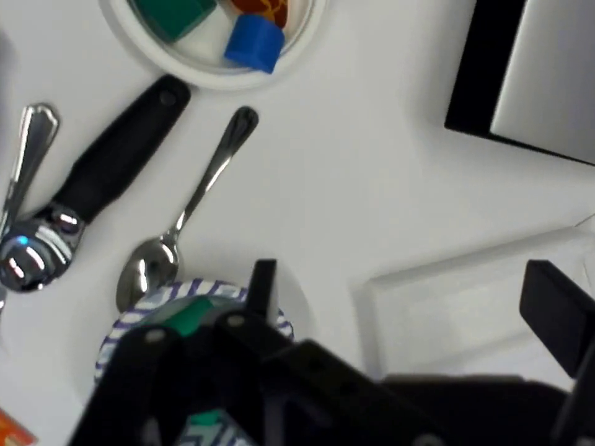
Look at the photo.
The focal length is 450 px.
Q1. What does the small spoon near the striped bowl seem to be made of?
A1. It seems to be made of shiny metal.

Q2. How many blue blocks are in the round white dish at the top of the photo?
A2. There is one blue block in the dish.

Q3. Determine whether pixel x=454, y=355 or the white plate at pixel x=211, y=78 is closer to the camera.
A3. the white plate at pixel x=211, y=78

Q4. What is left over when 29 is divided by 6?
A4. The remainder is 5.

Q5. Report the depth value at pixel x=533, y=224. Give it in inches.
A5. 17.0 inches

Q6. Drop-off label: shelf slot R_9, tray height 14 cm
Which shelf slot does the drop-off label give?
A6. The label gives shelf slot R_9.

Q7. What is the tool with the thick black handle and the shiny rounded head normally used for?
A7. It looks like an ice cream scoop, which is used for scooping ice cream.

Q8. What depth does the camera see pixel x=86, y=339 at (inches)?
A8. 13.8 inches

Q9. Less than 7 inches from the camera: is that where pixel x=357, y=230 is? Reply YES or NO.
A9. NO

